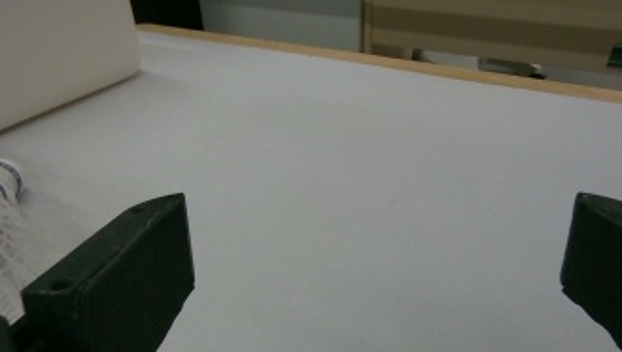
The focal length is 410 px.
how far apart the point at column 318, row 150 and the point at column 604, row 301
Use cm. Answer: roughly 23.7 cm
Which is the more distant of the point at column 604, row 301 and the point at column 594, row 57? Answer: the point at column 594, row 57
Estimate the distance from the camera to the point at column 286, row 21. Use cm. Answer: roughly 165.8 cm
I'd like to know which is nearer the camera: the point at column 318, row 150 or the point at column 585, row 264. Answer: the point at column 585, row 264
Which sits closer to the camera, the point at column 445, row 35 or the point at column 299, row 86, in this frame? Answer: the point at column 299, row 86
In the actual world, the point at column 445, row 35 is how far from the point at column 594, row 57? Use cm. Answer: roughly 46.9 cm
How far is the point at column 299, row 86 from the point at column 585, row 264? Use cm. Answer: roughly 35.5 cm
